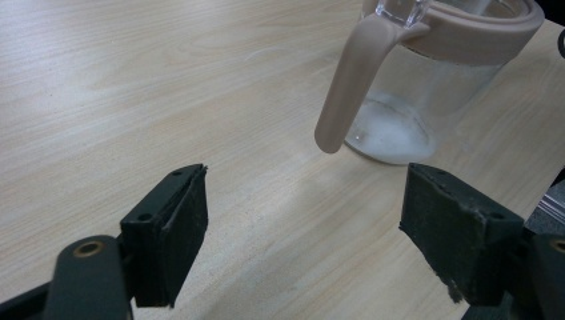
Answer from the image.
So which is further, pixel (419,294) or pixel (108,95)?
Options: pixel (108,95) | pixel (419,294)
pixel (108,95)
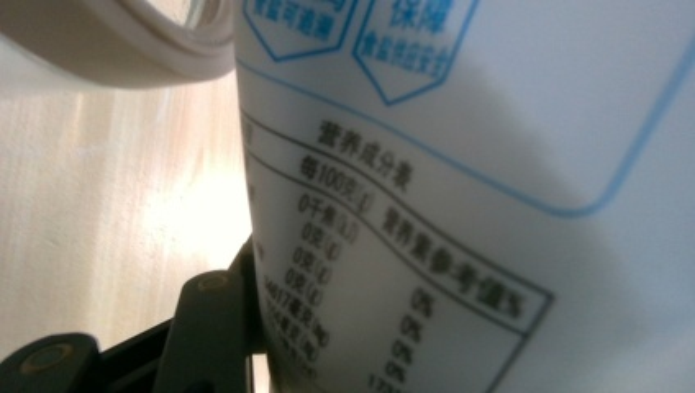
So which is further, pixel (28,131) or pixel (153,126)?
Options: pixel (28,131) | pixel (153,126)
pixel (153,126)
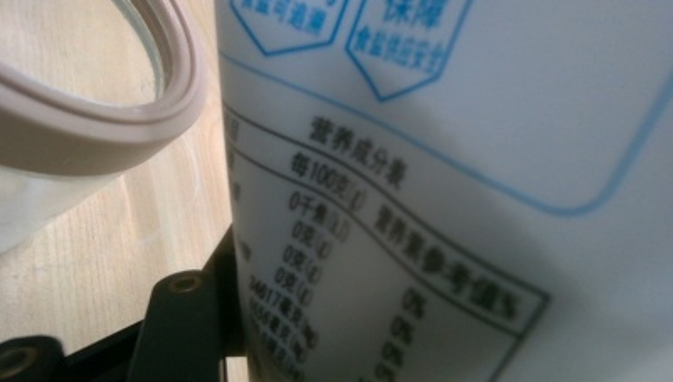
So which is further, pixel (197,209) or pixel (19,56)?
Options: pixel (197,209) | pixel (19,56)
pixel (197,209)
